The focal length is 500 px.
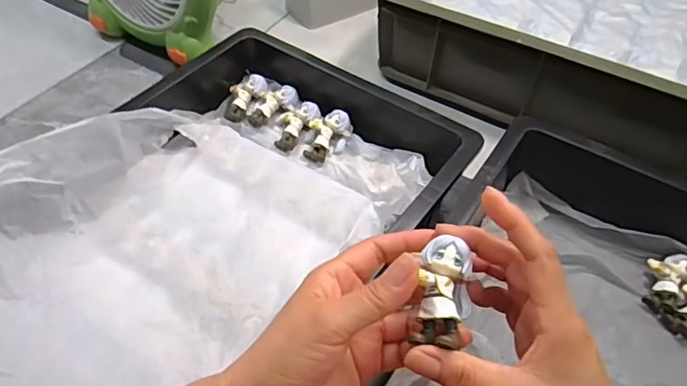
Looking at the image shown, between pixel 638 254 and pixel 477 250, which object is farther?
pixel 638 254

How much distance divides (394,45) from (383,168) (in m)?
0.19

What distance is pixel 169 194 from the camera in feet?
1.52

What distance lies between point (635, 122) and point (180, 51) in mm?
523

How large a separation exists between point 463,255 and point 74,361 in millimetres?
277

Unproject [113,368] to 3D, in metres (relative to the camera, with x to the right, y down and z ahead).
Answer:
(-0.164, 0.125, 0.349)

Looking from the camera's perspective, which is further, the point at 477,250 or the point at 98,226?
the point at 98,226

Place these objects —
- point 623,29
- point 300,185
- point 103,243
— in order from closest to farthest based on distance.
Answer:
point 103,243 < point 300,185 < point 623,29

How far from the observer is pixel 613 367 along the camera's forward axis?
41.8 cm

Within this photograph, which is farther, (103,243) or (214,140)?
(214,140)

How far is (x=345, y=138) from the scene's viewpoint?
20.75 inches

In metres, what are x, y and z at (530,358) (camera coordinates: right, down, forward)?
(0.092, 0.081, 0.248)

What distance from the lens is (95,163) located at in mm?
431

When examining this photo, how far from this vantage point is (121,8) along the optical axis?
626mm

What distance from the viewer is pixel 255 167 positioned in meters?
0.50

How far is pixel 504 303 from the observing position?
1.023ft

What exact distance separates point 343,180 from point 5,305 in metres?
0.30

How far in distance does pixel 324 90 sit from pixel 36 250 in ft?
1.05

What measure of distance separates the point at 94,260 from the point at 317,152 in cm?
23.0

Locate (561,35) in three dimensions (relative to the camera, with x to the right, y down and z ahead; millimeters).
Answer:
(266, -192, 622)

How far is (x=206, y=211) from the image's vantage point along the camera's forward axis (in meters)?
0.46

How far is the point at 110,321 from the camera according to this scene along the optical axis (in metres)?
0.38

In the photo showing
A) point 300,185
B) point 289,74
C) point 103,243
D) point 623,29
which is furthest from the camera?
point 623,29
